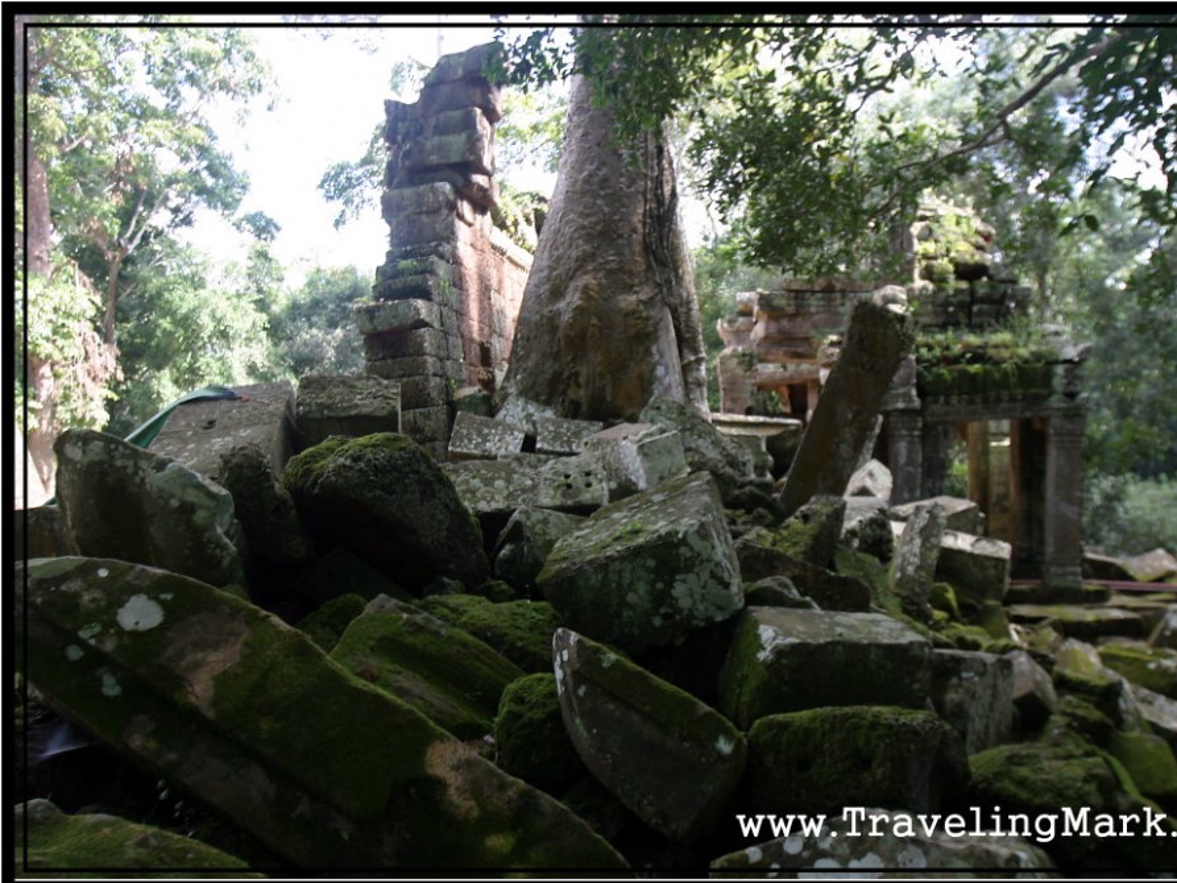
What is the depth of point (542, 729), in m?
2.020
